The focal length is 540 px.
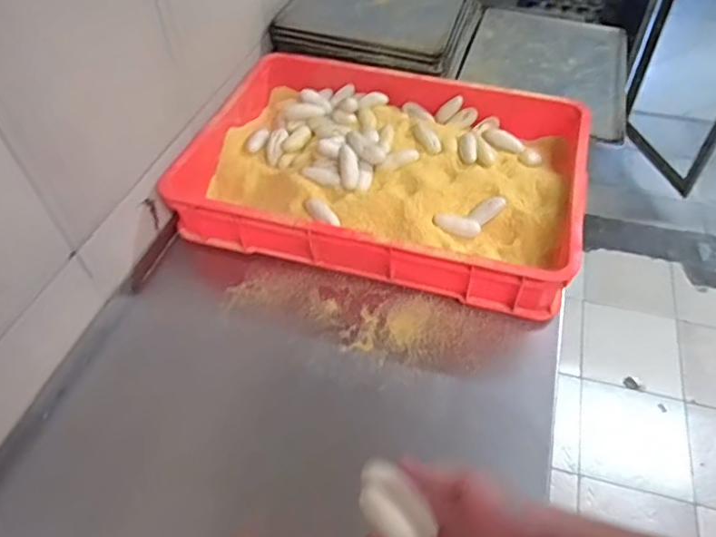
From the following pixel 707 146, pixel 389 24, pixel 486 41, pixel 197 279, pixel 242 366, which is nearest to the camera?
pixel 242 366

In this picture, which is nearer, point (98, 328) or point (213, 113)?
point (98, 328)

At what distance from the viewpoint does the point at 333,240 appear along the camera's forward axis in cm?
75.9

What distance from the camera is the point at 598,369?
163.0 cm

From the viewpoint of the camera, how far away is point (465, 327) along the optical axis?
29.51 inches

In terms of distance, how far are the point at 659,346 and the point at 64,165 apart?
1.689 metres

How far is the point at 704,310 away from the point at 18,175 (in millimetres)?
1932

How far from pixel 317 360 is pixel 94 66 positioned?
1.502 ft

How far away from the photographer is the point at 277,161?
934 mm

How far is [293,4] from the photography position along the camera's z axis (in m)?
1.151

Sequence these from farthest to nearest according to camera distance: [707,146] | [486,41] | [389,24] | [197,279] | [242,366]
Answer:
[707,146], [486,41], [389,24], [197,279], [242,366]

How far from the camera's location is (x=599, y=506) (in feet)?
4.557

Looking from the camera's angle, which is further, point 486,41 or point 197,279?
point 486,41

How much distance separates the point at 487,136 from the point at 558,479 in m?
0.978

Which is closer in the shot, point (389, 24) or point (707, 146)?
point (389, 24)

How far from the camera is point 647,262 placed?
190.9 centimetres

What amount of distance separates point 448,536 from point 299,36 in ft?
3.103

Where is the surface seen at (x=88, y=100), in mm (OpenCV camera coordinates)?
(-329, -206, 681)

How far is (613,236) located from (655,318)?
44.5 cm

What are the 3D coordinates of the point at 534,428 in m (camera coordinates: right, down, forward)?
(0.218, 0.198, 0.657)

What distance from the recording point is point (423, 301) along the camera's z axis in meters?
0.783

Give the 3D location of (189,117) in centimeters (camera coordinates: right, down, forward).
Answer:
(-27.2, -24.4, 89.0)

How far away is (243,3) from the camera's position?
971 mm
